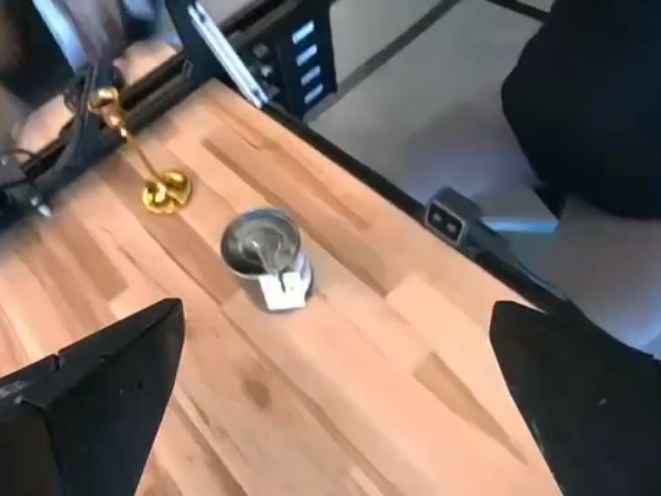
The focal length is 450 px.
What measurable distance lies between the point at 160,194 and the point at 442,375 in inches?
15.72

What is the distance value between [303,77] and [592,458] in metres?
0.803

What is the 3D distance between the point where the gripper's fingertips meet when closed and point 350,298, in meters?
0.370

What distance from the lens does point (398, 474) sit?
0.391 meters

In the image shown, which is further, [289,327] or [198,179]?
[198,179]

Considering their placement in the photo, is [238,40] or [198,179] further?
[238,40]

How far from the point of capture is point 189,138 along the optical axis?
2.045 ft

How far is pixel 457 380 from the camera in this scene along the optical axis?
0.425m

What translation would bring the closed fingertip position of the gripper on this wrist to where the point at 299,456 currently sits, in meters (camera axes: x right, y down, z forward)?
(-0.031, 0.171, 0.295)

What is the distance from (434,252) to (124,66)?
1.863 ft

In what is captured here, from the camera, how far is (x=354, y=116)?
1857 millimetres

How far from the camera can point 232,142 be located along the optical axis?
61.0cm

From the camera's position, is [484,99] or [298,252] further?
[484,99]

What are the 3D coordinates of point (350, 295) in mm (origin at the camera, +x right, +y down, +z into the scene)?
(20, 51, 479)

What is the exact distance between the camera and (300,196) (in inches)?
21.70

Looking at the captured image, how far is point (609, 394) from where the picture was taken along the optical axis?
75 mm

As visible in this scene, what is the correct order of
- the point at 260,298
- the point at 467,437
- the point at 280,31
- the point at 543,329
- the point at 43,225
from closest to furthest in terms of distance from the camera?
the point at 543,329 < the point at 467,437 < the point at 260,298 < the point at 43,225 < the point at 280,31

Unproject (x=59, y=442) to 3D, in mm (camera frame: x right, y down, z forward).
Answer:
(-37, 26, 57)

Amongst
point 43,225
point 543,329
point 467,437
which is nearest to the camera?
point 543,329

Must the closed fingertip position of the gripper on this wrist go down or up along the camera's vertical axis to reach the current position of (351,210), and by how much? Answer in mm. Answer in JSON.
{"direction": "up", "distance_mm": 65}

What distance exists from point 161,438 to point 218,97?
1.561 feet

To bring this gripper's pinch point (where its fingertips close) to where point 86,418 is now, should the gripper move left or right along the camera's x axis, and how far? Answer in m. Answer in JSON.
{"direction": "left", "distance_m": 0.039}

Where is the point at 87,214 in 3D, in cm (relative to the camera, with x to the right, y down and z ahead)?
(-32.6, -4.5, 57.5)

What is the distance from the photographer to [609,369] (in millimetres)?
75

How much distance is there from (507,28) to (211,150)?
1.893m

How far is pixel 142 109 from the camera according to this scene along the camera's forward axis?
2.099 feet

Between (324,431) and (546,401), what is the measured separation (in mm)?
356
